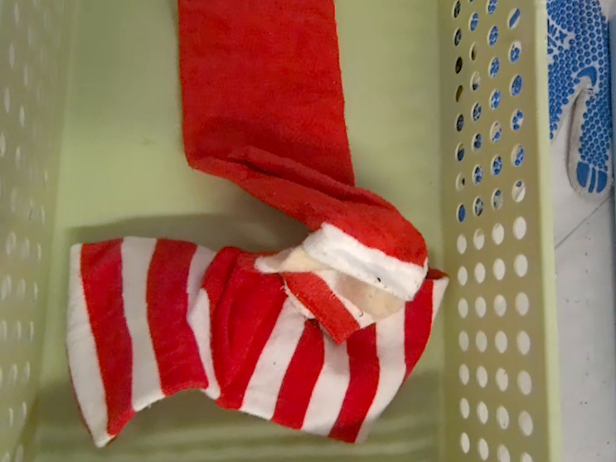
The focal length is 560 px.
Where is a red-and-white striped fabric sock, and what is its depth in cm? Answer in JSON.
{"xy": [182, 320], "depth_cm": 21.5}
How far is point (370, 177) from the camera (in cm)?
29.4
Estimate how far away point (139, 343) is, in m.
0.22
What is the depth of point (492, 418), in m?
0.25
